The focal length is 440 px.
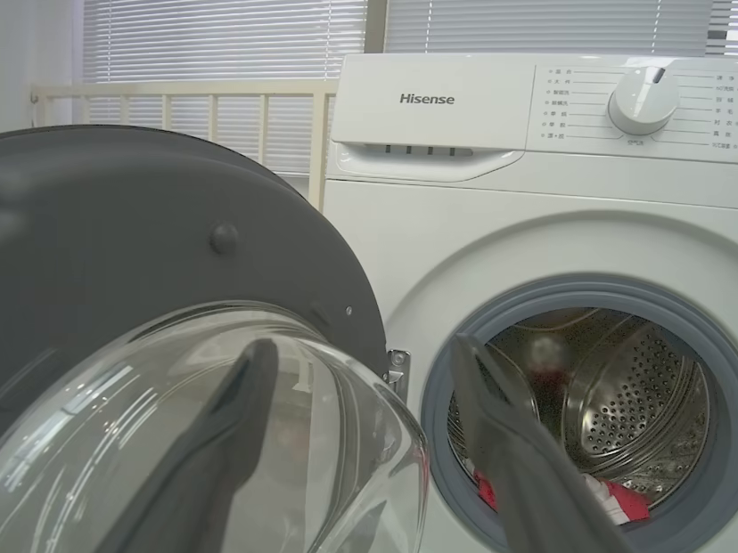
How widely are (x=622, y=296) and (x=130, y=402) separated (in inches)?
17.09

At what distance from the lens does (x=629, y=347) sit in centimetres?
75.1

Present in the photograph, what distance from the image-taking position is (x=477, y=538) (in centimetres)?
49.0

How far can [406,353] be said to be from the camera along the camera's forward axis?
0.494 m

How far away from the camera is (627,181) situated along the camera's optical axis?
0.407 m

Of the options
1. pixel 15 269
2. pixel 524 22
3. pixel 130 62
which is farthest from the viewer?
pixel 130 62

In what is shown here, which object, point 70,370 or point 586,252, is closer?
point 70,370

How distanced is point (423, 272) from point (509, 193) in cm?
11.8

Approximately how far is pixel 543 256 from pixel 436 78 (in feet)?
0.706

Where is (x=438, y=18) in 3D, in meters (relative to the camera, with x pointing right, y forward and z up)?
(0.196, 1.249, 0.729)

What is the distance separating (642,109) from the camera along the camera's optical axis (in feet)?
1.273

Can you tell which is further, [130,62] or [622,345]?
[130,62]

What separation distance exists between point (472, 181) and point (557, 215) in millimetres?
91

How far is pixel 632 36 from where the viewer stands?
4.295 feet

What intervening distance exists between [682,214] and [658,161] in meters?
0.054

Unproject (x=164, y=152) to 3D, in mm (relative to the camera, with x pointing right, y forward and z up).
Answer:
(-98, 212, 59)

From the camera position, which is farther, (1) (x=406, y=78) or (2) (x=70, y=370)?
(1) (x=406, y=78)

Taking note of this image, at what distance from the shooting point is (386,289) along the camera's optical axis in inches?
18.91

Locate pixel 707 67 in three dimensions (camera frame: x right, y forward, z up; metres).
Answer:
(0.309, 0.388, 0.192)

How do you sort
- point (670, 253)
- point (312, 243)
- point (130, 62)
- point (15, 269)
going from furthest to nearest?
1. point (130, 62)
2. point (670, 253)
3. point (312, 243)
4. point (15, 269)

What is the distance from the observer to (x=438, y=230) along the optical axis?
0.461m

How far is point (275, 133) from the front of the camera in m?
1.534

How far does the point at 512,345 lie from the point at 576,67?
20.86 inches
